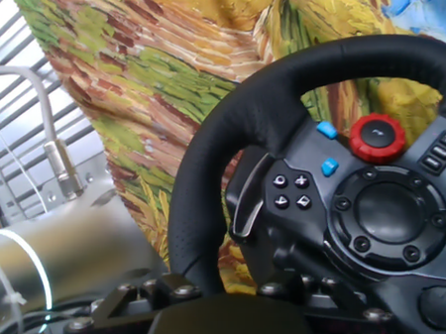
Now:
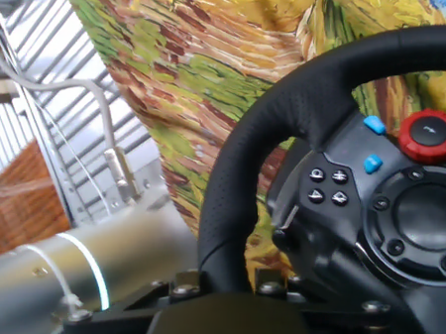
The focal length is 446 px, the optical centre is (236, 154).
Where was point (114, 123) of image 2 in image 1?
[54, 113]
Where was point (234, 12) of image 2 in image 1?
[188, 7]
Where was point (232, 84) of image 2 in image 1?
[185, 79]
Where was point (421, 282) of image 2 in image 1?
[388, 274]
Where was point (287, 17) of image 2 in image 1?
[244, 16]
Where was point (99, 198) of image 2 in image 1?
[33, 192]
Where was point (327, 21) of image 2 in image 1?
[283, 23]
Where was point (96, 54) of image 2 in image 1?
[34, 40]
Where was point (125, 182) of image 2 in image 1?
[67, 177]
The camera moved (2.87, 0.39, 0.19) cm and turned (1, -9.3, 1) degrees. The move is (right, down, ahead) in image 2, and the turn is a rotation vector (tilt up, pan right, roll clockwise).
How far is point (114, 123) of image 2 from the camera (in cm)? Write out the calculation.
Same point in image 1: (54, 113)
Lens distortion: small
With the camera's turn undone = (54, 113) rotated by (-1, 9.3, -1) degrees = (133, 125)
Shift in x = 133 - 114 = 19 px
Pixels from centre = 133 - 236 = -103 px
Depth = (focal length * move right - pixels from centre * move ahead) / shift = (446 * 2.87 - (-103) * 0.19) / 19 = (1280.02 - (-19.57)) / 19 = 1299.59 / 19 = 68.4 cm
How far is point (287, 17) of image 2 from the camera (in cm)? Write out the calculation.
Same point in image 1: (244, 16)
Lens distortion: small
With the camera's turn undone = (244, 16) rotated by (-1, 9.3, -1) degrees = (315, 22)
Shift in x = 315 - 287 = 28 px
Pixels from centre = 315 - 236 = 79 px
Depth = (focal length * move right - pixels from centre * move ahead) / shift = (446 * 2.87 - 79 * 0.19) / 28 = (1280.02 - 15.01) / 28 = 1265.01 / 28 = 45.2 cm
